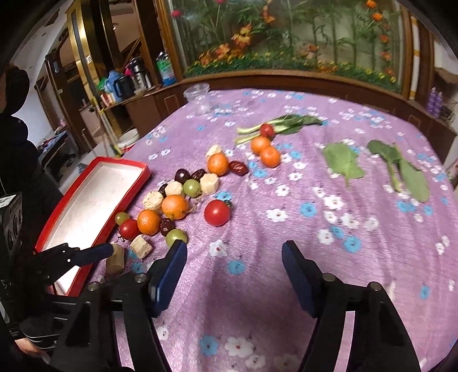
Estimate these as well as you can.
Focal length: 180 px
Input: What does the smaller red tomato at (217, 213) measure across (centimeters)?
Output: 3.1 cm
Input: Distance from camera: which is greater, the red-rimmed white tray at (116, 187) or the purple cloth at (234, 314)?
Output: the red-rimmed white tray
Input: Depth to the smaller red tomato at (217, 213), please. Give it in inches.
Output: 8.3 in
